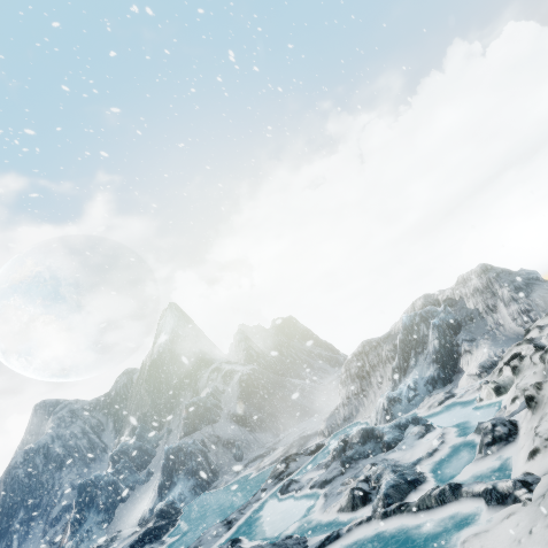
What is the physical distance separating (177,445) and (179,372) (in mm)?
25153

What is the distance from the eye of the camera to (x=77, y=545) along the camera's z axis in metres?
42.8

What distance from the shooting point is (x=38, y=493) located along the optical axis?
266 feet

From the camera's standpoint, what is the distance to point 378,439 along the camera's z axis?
1823 cm

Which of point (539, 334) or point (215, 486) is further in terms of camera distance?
point (215, 486)

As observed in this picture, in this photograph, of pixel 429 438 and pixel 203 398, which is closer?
pixel 429 438

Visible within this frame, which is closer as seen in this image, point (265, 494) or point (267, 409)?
point (265, 494)

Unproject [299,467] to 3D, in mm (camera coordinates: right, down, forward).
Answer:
(1721, 12766, 24712)

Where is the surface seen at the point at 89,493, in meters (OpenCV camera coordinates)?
(-23.76, 28.33, 49.51)

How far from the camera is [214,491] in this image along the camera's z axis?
121 ft

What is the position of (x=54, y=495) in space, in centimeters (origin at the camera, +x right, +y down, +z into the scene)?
(-4494, 4560, 7918)

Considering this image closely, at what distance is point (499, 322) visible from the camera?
2373 cm

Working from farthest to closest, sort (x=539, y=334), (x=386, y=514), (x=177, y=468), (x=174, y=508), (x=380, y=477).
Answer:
1. (x=177, y=468)
2. (x=174, y=508)
3. (x=539, y=334)
4. (x=380, y=477)
5. (x=386, y=514)

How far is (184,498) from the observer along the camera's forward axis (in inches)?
1539

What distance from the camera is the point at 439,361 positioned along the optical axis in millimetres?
24398

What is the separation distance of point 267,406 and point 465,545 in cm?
4639

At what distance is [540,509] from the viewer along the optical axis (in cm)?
686

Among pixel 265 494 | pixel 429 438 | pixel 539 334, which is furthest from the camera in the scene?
pixel 265 494

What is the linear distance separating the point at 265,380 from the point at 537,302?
4095cm

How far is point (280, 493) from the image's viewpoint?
20736mm

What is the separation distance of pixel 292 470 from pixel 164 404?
47.0 m

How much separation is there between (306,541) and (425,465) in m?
4.88

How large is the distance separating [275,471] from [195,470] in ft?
68.3
